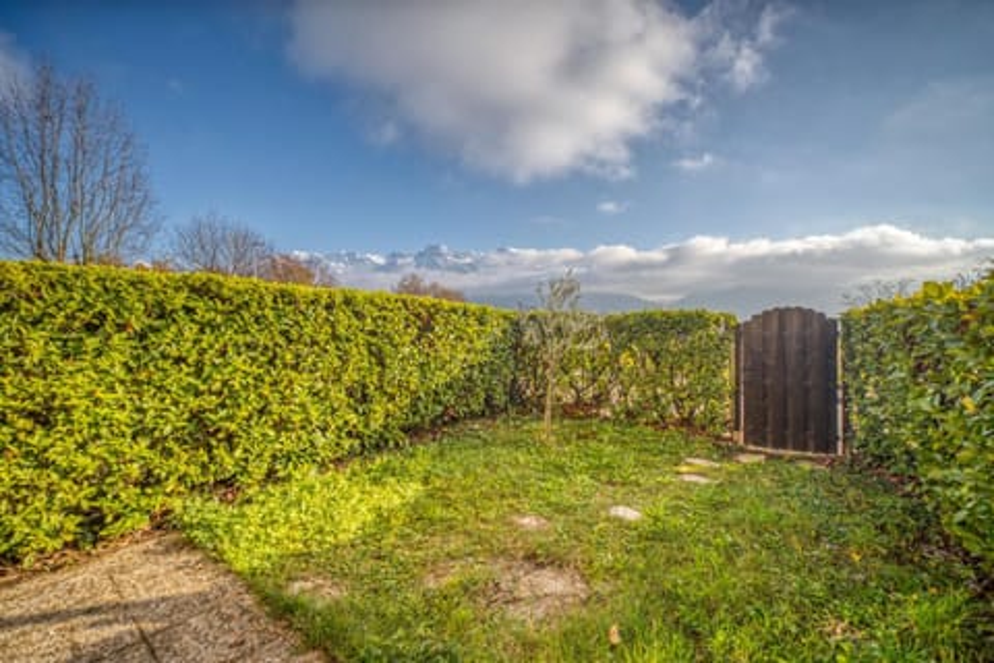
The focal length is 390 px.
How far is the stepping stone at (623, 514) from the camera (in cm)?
338.9
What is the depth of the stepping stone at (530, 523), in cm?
321.9
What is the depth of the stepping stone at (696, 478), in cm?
434.2
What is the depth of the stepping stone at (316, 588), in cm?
233.8
